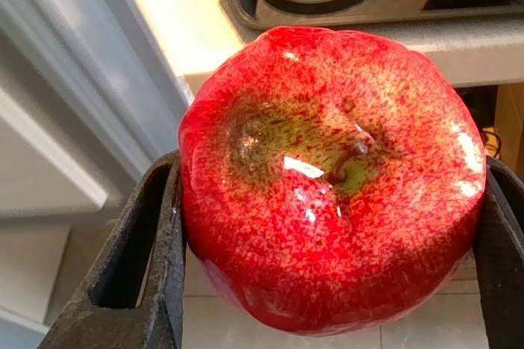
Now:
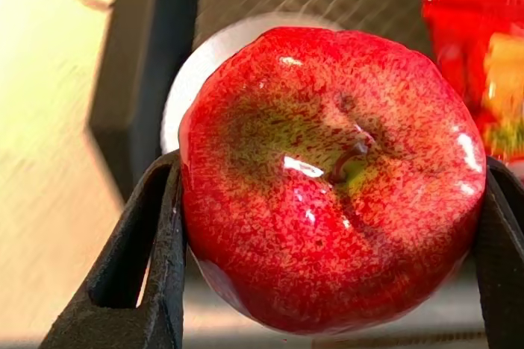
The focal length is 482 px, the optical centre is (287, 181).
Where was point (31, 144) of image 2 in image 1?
out of view
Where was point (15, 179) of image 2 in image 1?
[161, 10]
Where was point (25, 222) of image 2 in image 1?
[167, 31]
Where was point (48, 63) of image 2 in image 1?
out of view
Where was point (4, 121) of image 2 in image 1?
out of view
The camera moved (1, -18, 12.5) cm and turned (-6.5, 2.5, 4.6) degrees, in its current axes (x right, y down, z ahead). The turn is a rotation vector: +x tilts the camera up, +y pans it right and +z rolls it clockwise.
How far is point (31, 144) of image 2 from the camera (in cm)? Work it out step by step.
Match in image 1: out of view, so can't triangulate
Estimated depth: about 26.6 cm
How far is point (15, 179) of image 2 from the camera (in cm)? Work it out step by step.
Match in image 1: (161, 10)
Lens distortion: small
Without the rotation = (161, 10) rotated by (6.5, -2.5, -4.6) degrees = (115, -45)
Parallax in y = -45 - 179 = -224 px
Pixels from centre = -45 - 181 = -226 px
Depth = (focal length * move down - pixels from centre * move ahead) / parallax = (482 * (-18) - (-226) * 12.5) / (-224) = (-8676 - (-2825)) / (-224) = -5851 / (-224) = 26.1 cm
